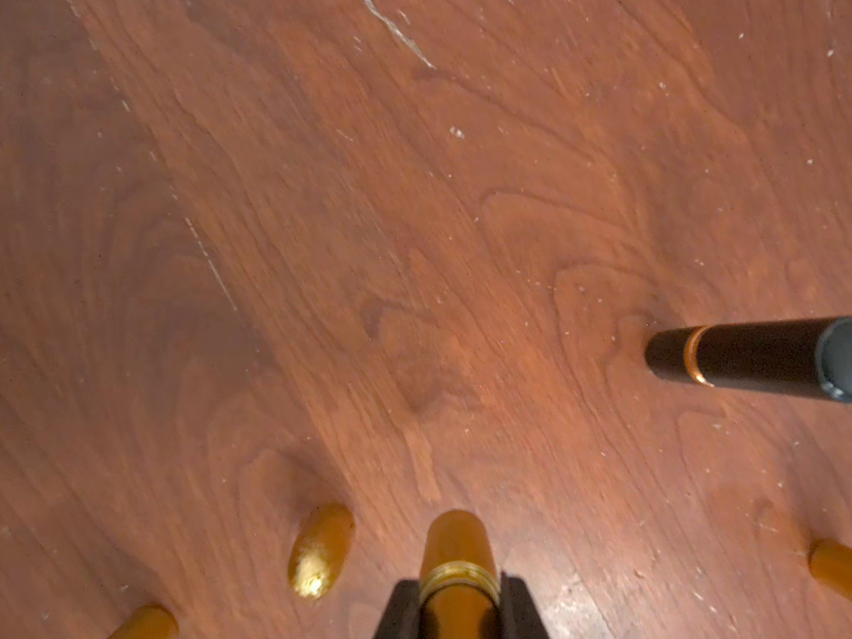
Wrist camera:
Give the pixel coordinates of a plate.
not in the image

